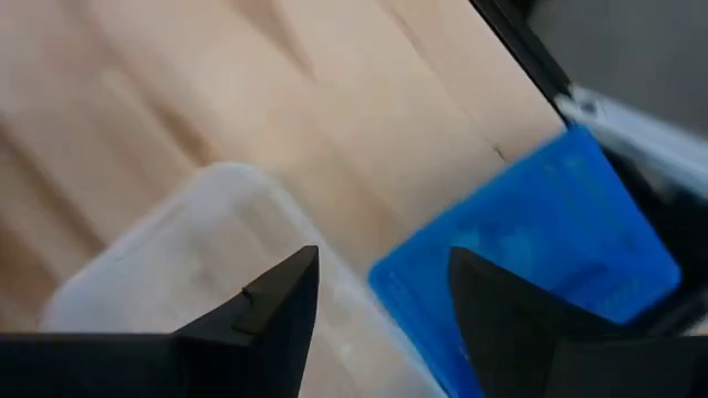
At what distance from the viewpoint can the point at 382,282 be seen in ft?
0.751

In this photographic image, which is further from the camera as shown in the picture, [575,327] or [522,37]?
[522,37]

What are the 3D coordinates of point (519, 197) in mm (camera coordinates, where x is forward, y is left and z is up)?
(251, -114, 3)

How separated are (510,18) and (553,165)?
11.9cm

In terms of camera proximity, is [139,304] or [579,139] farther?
[139,304]

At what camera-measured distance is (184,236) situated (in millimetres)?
270

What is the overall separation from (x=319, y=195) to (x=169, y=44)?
0.156m

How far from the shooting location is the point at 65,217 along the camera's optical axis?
0.872 ft

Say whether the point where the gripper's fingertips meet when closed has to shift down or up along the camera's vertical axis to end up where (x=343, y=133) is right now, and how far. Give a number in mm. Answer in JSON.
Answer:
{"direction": "up", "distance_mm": 71}

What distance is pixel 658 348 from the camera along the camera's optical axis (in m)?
0.042

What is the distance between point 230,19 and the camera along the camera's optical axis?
0.262 meters

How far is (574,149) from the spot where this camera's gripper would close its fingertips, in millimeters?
179

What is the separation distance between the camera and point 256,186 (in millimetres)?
270

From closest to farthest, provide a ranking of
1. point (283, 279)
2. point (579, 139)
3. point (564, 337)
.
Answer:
1. point (564, 337)
2. point (283, 279)
3. point (579, 139)

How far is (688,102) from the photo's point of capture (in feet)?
0.917

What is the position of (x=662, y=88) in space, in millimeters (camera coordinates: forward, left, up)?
(279, -241, 89)

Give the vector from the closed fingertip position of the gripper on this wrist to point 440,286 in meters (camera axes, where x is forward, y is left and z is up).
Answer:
(0.142, -0.049, -0.041)

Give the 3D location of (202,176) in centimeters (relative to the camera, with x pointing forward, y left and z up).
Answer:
(26.8, 11.5, 1.9)

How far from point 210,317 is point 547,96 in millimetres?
287

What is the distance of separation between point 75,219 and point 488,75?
33.0 centimetres

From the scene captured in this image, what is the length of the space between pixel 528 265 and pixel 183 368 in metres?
0.269

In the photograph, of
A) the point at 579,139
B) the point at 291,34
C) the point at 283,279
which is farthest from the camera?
the point at 291,34

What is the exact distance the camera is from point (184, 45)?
26.2cm

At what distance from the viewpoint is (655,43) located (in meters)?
0.276

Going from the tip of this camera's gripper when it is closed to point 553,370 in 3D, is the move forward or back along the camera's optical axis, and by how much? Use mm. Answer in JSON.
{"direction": "back", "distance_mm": 51}

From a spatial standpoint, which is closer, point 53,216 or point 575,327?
point 575,327

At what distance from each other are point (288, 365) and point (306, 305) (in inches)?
0.66
